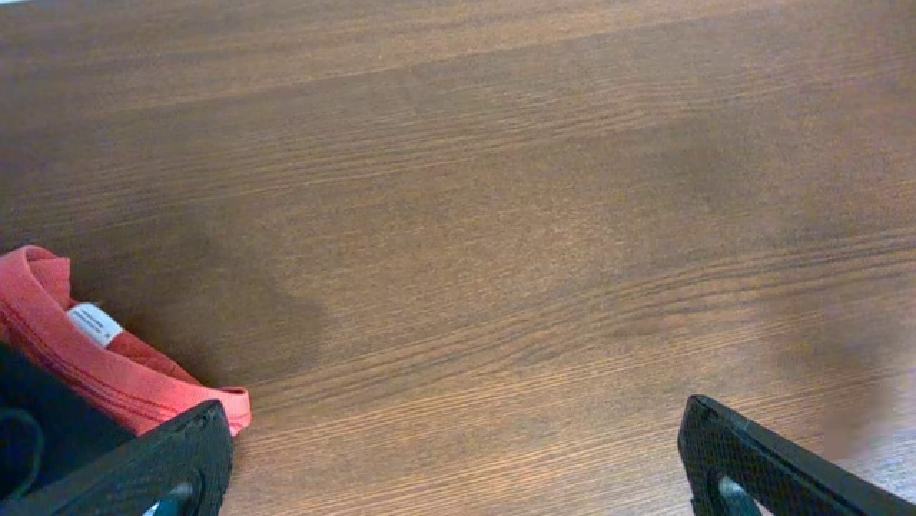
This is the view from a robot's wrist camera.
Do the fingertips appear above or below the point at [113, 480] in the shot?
above
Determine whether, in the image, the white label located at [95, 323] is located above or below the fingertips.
above
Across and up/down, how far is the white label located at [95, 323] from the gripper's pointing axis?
left by 8.0 inches; down by 2.8 inches
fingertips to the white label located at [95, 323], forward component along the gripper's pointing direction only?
5.6 inches
